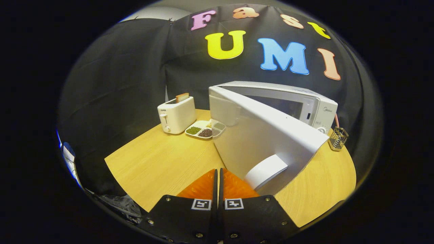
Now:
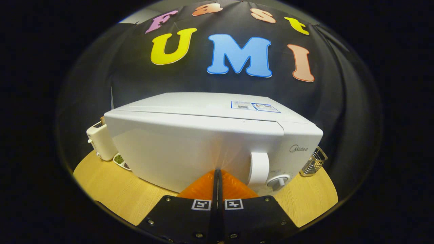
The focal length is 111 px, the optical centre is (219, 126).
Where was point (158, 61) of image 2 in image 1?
[217, 56]
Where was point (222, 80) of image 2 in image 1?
[272, 75]
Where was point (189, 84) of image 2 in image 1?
[246, 76]
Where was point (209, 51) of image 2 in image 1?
[260, 51]
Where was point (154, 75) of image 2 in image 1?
[212, 66]
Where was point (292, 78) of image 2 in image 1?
[324, 76]
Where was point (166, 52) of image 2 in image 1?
[223, 49]
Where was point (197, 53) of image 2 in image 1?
[251, 52]
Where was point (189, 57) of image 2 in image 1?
[243, 55]
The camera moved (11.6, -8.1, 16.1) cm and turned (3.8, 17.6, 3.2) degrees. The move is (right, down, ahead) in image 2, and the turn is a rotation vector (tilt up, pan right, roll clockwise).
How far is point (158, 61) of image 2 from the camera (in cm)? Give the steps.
Same point in image 1: (217, 56)
Lens distortion: too large to triangulate
Depth by eye ~ 48.6 cm
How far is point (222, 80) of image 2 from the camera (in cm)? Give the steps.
Same point in image 1: (272, 75)
Lens distortion: too large to triangulate
Depth by eye ~ 52.3 cm
